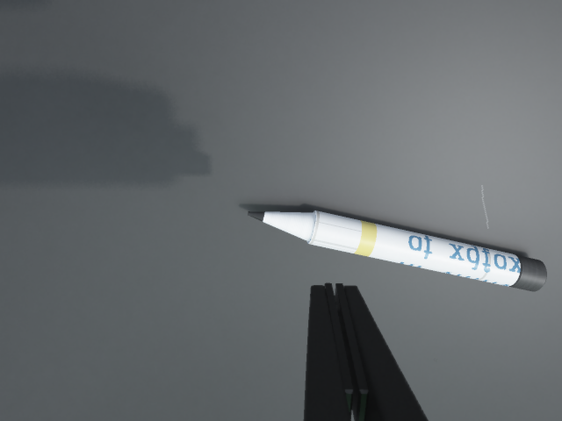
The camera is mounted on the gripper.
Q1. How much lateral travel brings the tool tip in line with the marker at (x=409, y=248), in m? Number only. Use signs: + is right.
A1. 0.044

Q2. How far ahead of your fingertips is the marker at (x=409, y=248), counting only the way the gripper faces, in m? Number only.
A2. 0.075

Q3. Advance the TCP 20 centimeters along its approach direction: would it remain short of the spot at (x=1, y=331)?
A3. No.

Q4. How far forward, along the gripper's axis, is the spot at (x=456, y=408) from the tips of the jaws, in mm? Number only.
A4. 86

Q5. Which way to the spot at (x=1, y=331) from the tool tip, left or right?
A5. left

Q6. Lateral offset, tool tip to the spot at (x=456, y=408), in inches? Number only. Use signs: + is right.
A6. 3.4

